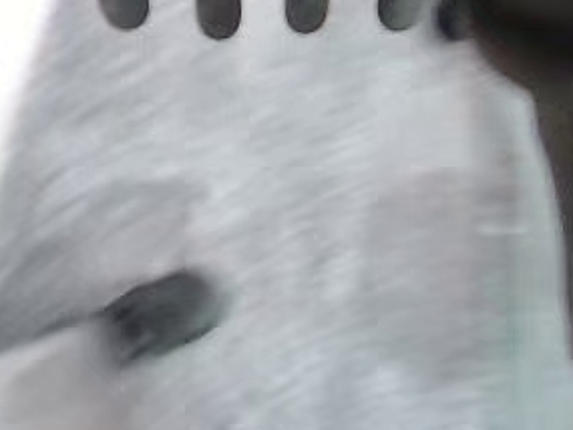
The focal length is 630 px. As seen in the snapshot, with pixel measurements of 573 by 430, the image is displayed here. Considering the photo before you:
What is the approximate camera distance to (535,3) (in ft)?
0.205

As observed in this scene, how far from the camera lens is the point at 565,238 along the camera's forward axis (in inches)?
3.52

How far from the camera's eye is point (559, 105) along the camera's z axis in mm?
69

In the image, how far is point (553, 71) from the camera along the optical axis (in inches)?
2.60
